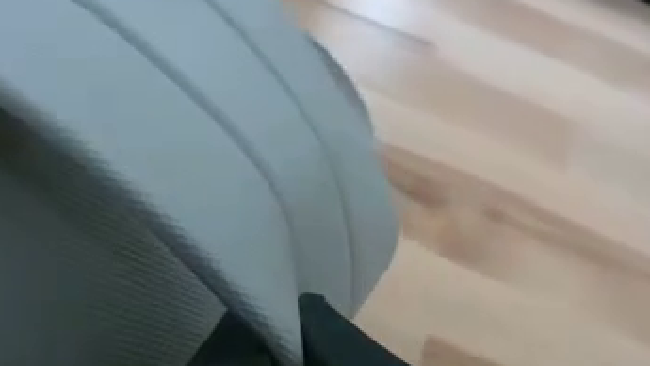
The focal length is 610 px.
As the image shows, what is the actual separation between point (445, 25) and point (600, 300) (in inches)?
7.81

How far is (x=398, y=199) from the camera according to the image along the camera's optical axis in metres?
0.350

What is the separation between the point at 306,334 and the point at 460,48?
1.191ft

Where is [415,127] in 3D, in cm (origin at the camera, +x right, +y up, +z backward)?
(5.2, 3.3, -37.9)

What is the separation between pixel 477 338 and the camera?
318 mm

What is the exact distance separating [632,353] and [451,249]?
104 millimetres

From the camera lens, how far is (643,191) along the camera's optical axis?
0.398 m

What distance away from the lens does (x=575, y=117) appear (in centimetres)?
41.6

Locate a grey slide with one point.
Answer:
(12, 180)

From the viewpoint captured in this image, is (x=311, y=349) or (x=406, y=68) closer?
(x=311, y=349)

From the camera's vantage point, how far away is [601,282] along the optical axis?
0.356m

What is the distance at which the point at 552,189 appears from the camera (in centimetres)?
38.1

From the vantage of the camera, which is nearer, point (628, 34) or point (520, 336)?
point (520, 336)

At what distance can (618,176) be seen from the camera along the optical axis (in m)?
0.400

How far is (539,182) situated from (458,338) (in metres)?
0.117

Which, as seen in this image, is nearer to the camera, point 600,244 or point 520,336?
point 520,336

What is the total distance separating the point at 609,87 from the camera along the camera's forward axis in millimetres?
439

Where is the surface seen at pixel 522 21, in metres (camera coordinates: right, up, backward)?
(0.134, 0.110, -0.452)
